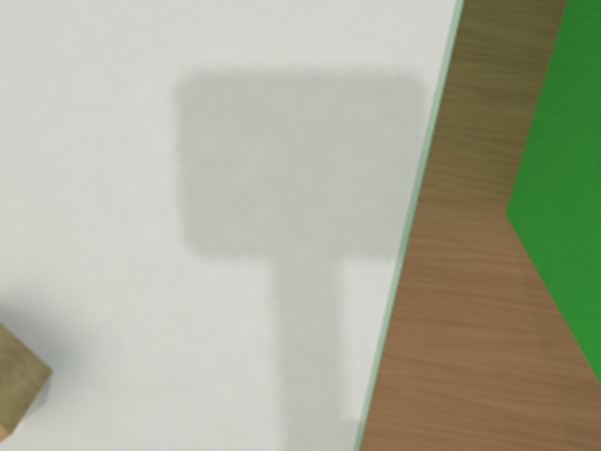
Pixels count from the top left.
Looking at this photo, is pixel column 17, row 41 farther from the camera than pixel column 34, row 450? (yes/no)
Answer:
No.
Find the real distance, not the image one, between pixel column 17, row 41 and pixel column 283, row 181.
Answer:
About 6.9 cm.
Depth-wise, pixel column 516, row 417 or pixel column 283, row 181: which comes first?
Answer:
Pixel column 283, row 181.
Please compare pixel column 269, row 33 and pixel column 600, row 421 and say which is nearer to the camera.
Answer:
Pixel column 269, row 33.
